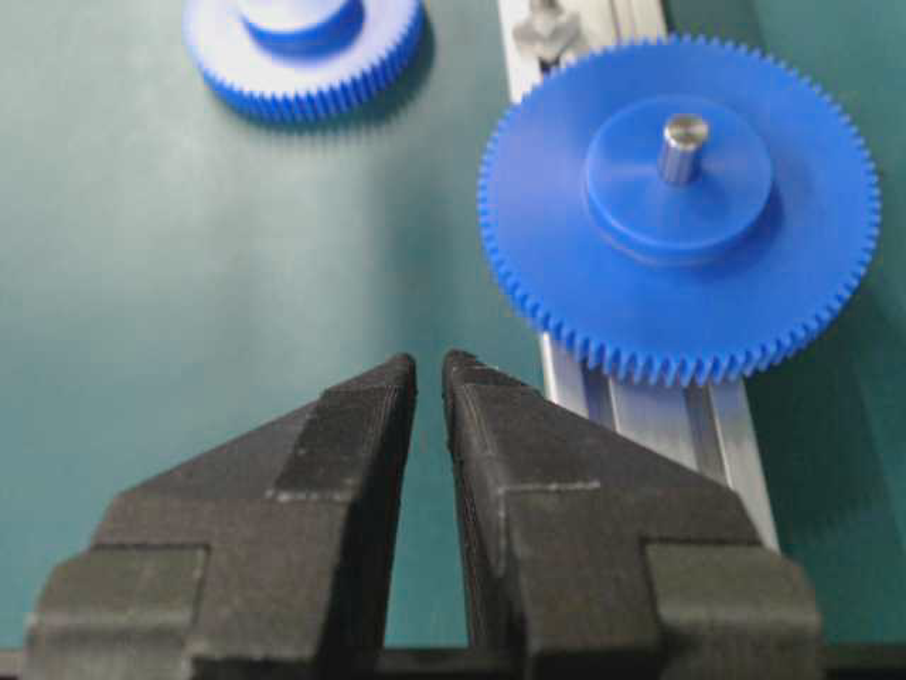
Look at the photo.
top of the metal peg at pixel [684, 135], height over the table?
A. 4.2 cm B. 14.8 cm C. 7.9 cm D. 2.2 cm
C.
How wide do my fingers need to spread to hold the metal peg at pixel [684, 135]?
1.0 cm
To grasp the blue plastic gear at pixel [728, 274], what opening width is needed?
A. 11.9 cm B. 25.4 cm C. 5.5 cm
A.
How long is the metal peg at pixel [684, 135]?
2.0 cm
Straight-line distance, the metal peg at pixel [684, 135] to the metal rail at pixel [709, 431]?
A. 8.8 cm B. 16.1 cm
A.
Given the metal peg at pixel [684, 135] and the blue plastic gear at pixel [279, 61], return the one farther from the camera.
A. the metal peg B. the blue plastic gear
B.
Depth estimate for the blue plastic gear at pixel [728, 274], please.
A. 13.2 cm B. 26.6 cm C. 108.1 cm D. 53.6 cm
B.
